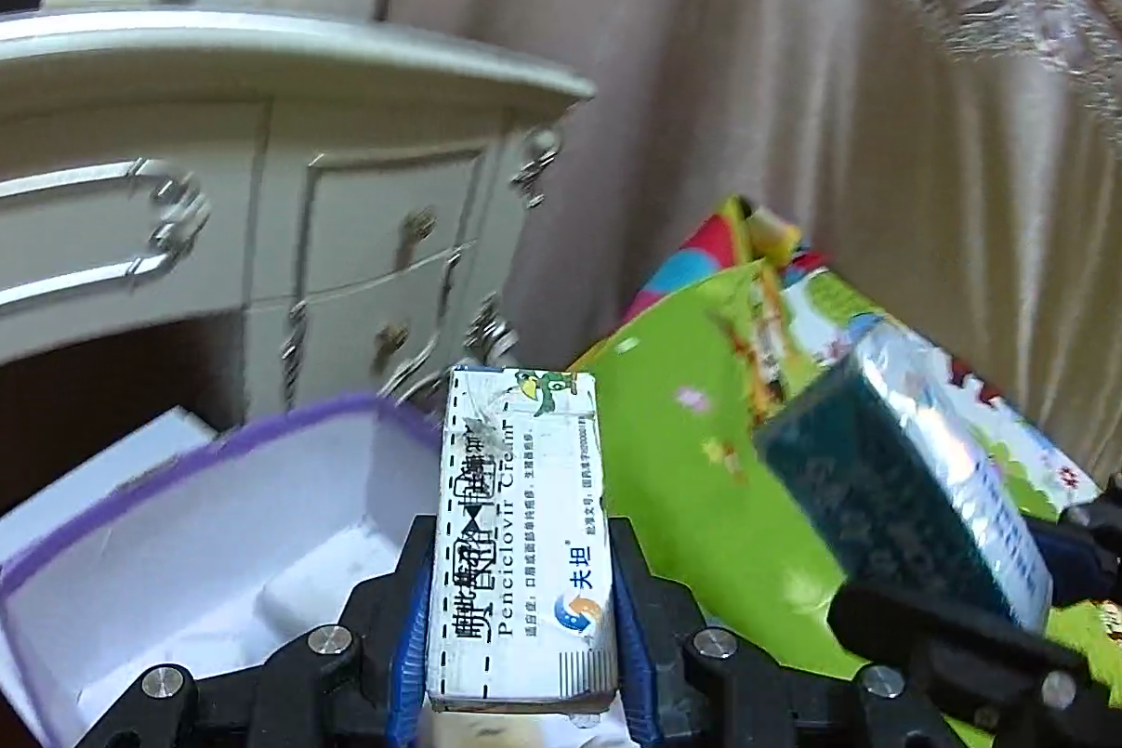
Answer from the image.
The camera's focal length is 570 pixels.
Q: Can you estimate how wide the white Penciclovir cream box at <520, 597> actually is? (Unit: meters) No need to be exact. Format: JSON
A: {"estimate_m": 0.03}
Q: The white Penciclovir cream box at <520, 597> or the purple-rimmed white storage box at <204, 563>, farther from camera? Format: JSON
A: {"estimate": "purple-rimmed white storage box"}
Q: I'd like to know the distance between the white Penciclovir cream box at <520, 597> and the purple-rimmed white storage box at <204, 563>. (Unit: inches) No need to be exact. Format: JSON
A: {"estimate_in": 10}
